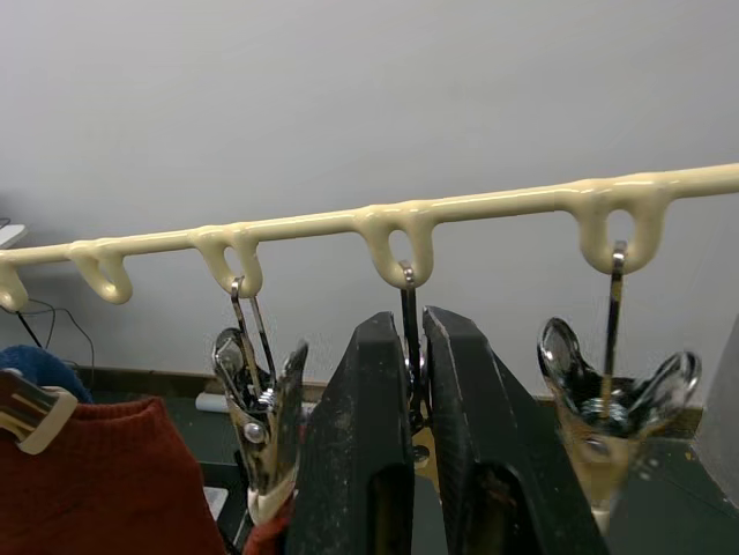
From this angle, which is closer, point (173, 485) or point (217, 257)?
point (217, 257)

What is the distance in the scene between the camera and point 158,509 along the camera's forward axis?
205 millimetres

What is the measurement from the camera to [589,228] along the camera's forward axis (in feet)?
0.320

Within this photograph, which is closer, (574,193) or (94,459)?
(574,193)

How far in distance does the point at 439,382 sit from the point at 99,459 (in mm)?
169

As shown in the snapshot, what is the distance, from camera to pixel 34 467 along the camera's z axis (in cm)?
16.3

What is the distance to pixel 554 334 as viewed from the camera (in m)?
0.101

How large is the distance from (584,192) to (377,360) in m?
0.058

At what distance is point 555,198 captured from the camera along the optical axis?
9.8 cm

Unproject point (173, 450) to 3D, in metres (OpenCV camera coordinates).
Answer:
(-0.094, 0.085, 0.214)

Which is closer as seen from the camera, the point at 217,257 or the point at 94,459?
the point at 217,257

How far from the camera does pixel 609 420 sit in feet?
0.333

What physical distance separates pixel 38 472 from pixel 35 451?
11 millimetres

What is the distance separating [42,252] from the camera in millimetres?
142

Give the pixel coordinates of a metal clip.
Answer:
(409, 348)

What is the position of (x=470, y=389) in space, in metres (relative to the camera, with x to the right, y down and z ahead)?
(0.016, 0.018, 0.071)

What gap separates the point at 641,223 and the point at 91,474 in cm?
21.2

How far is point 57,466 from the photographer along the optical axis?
16.9 cm
